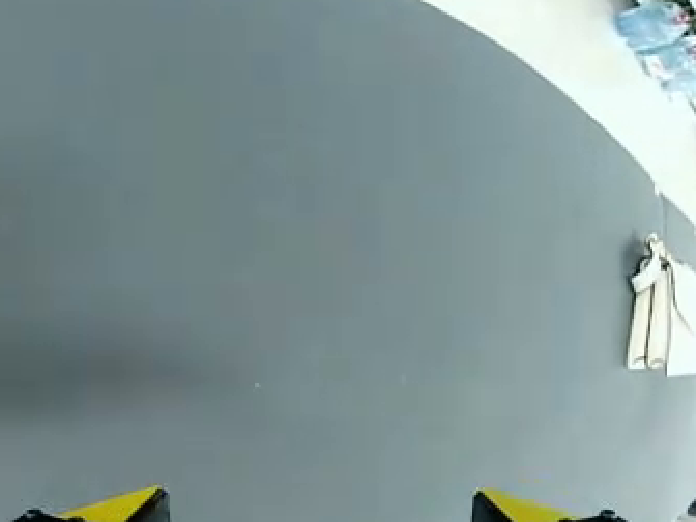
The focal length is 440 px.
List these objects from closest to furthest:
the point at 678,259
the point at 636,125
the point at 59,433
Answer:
the point at 59,433 → the point at 678,259 → the point at 636,125

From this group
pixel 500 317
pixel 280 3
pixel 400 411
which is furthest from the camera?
pixel 500 317

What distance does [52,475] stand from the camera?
0.157 metres

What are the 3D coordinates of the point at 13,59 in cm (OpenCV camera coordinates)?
(-15.8, -11.2, 15.4)

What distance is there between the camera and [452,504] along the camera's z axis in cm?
28.9

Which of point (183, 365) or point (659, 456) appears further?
point (659, 456)

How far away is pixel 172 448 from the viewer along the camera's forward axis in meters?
0.190

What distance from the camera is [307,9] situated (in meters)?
0.238

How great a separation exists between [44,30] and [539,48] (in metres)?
2.132

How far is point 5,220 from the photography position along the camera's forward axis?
0.507ft

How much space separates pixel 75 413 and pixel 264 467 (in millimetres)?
105

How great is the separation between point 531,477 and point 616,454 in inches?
8.51

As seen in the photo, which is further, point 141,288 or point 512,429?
point 512,429

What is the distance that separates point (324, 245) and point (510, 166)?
17.8 centimetres

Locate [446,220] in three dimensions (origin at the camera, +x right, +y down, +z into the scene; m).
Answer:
(0.065, -0.028, 0.285)

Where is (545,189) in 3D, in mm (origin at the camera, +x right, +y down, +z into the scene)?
(169, -67, 350)

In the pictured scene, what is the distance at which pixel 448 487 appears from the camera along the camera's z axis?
0.287 metres

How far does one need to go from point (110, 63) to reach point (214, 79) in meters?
0.055

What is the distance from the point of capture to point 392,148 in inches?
10.43

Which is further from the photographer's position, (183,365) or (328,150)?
(328,150)

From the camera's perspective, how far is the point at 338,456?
23.9 centimetres

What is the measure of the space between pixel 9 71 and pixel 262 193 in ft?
0.495

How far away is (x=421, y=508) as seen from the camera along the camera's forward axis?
274 mm
